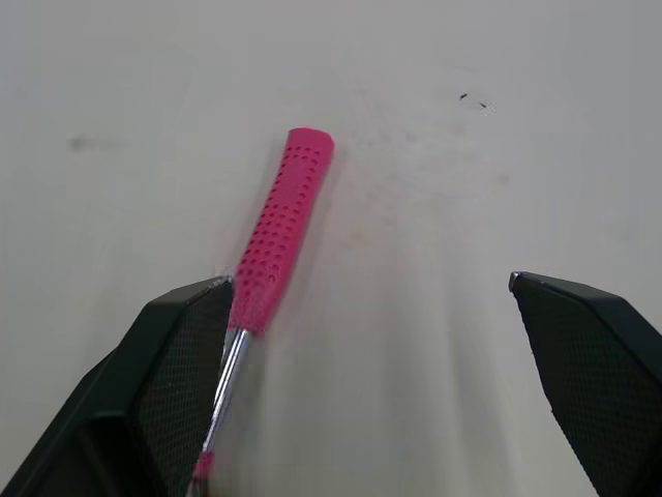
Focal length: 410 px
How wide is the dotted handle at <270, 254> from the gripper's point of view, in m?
0.020 m.
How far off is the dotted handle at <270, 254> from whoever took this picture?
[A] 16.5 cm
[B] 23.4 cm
[A]
